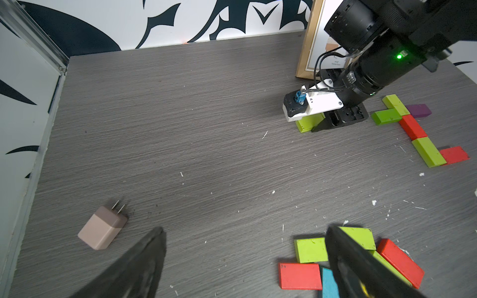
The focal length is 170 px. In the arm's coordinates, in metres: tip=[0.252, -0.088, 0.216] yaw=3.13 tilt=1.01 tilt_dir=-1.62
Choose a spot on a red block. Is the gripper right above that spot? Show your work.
Red block: pixel (300, 276)
Spot straight below the gripper: (236, 245)
Error right in the image ≈ 0.093 m
Error up in the image ≈ -0.038 m
Image right, in the arm's axes = (cos(yaw), sin(yaw)) = (cos(3.13), sin(3.13)) = (-1.000, 0.012)
Image up, in the arm's axes = (-sin(yaw), cos(yaw)) = (-0.012, -1.000)
Move = error right × image right + error up × image up = 0.093 × (-1.000, 0.012) + (-0.038) × (-0.012, -1.000) = (-0.093, 0.039) m
New position = tip + move = (0.252, -0.088) + (-0.093, 0.039) = (0.159, -0.049) m
Length of the move = √((-0.093)² + 0.039²) = 0.101 m
Lined up (within 0.02 m)? 0.101 ≥ 0.02, so no
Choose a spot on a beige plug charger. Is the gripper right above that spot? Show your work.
Beige plug charger: pixel (106, 221)
Spot straight below the gripper: (236, 245)
Error right in the image ≈ -0.195 m
Error up in the image ≈ 0.028 m
Image right, in the arm's axes = (cos(yaw), sin(yaw)) = (cos(3.13), sin(3.13)) = (-1.000, 0.012)
Image up, in the arm's axes = (-sin(yaw), cos(yaw)) = (-0.012, -1.000)
Move = error right × image right + error up × image up = -0.195 × (-1.000, 0.012) + 0.028 × (-0.012, -1.000) = (0.195, -0.030) m
New position = tip + move = (0.252, -0.088) + (0.195, -0.030) = (0.447, -0.118) m
Length of the move = √(0.195² + (-0.030)²) = 0.197 m
Lined up (within 0.02 m)? 0.197 ≥ 0.02, so no
